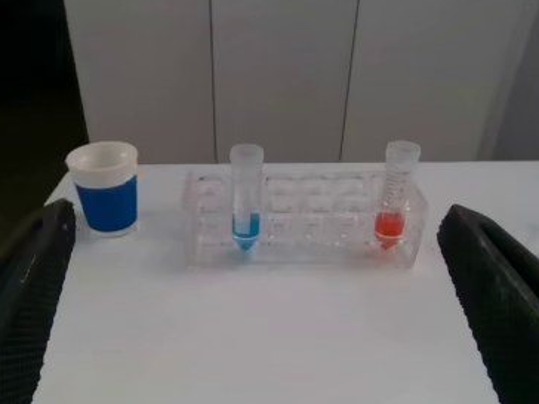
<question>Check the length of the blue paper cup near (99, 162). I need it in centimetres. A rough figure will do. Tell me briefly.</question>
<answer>Best guess, 11 cm.</answer>
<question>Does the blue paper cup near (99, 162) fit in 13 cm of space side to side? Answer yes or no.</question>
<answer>Yes.</answer>
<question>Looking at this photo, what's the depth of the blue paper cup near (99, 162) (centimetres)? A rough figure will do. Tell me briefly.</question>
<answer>55 cm, roughly.</answer>
